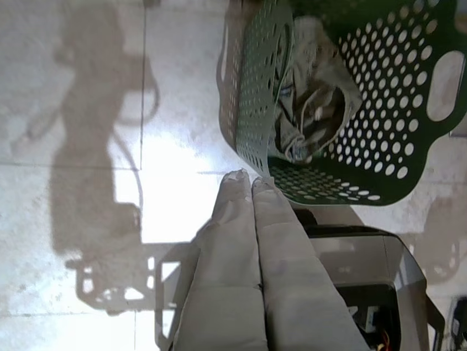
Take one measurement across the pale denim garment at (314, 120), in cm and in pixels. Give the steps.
Actual span ≈ 25.8 cm
Edges: (305, 162), (332, 43)
Span in pixels = √((332 - 305)² + (162 - 43)²) = 122 px
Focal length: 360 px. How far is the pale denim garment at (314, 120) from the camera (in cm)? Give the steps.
Distance = focal length × actual span / span in pixels = 360 × 25.8 / 122 = 76.1 cm
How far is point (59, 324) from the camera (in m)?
0.84
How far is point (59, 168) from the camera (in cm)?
77.2
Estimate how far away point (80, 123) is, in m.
0.76
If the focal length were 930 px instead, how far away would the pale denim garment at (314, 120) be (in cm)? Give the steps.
Distance = focal length × actual span / span in pixels = 930 × 25.8 / 122 = 196.7 cm
